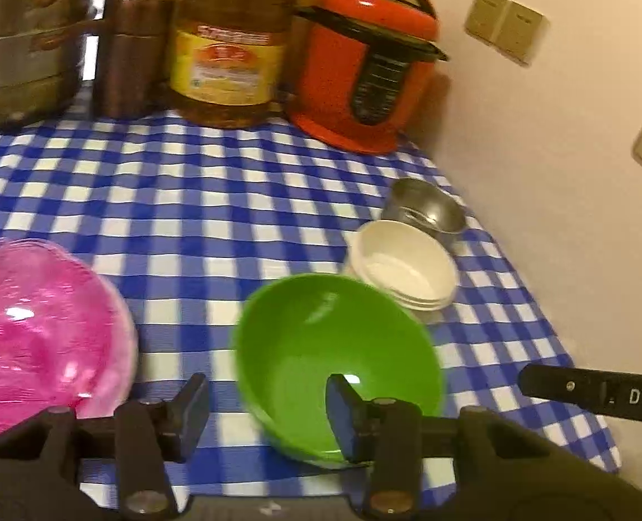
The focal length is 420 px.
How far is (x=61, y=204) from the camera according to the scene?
0.40m

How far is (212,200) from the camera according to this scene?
0.47 meters

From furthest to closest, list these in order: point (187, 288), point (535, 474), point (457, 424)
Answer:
1. point (187, 288)
2. point (457, 424)
3. point (535, 474)

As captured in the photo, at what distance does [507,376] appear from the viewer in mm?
415

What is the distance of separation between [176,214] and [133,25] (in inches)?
12.05

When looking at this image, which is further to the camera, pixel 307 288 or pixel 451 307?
pixel 451 307

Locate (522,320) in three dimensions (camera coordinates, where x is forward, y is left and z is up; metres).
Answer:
(0.494, -0.263, -0.073)

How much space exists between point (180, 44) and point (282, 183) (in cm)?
26.0

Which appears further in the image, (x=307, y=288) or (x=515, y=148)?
(x=515, y=148)

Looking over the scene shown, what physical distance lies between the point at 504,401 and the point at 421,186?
0.31m

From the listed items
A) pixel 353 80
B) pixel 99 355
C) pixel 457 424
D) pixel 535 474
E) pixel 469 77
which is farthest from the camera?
pixel 469 77

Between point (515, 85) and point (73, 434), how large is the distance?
2.234ft

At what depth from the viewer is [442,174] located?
717mm

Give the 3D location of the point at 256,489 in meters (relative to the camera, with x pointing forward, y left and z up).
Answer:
(0.255, 0.041, -0.158)

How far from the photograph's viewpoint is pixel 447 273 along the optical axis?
0.43 m

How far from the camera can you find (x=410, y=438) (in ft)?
0.27

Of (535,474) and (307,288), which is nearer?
(535,474)

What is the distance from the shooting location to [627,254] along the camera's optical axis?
40.9cm

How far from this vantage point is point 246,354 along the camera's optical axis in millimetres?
264

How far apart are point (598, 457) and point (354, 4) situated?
0.68 meters

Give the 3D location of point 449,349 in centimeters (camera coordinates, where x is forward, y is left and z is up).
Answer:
(41.7, -13.6, -9.1)

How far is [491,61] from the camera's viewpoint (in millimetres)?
599

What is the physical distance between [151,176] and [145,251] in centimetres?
13.5
